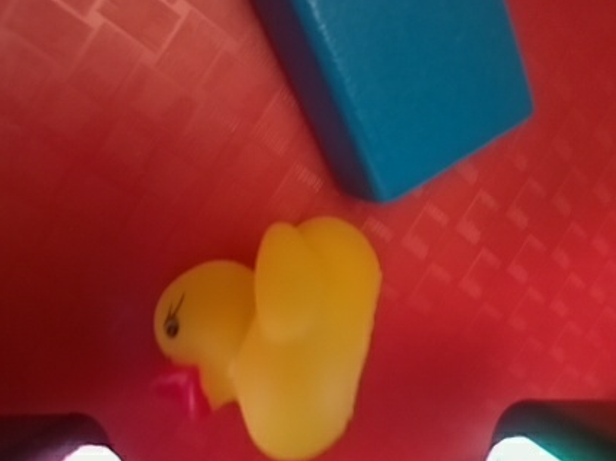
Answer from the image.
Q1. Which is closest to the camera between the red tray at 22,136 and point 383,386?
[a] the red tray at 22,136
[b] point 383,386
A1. a

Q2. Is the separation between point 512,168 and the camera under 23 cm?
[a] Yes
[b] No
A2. a

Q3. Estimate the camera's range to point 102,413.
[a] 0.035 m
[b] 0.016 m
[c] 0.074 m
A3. c

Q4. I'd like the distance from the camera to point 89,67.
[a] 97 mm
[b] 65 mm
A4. b

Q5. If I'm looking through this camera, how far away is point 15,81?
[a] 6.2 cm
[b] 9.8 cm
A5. a

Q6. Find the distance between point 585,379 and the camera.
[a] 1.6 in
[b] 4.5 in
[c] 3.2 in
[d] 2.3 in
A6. b

